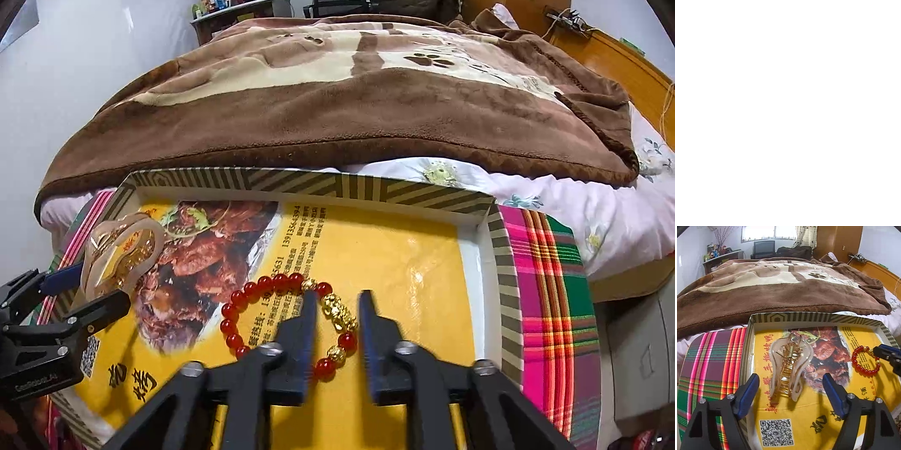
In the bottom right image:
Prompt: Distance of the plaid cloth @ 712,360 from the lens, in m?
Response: 0.145 meters.

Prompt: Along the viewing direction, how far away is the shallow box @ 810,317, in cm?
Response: I'd estimate 19.2 centimeters.

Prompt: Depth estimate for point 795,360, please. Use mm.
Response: Looks like 109 millimeters.

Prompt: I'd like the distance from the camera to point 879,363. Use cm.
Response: That's 14.9 centimeters.

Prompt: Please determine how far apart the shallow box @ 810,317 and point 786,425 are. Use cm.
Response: They're about 17.8 centimeters apart.

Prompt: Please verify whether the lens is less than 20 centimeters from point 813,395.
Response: yep

